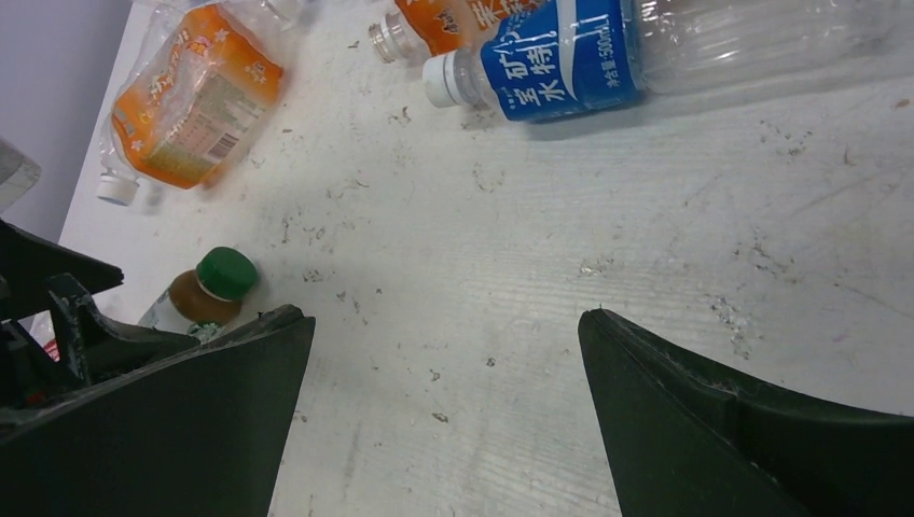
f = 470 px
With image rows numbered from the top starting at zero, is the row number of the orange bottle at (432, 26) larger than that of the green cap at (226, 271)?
No.

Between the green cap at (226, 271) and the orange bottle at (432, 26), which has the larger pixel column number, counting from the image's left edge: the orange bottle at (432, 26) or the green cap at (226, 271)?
The orange bottle.

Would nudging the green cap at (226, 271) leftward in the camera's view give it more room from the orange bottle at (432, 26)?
Yes.

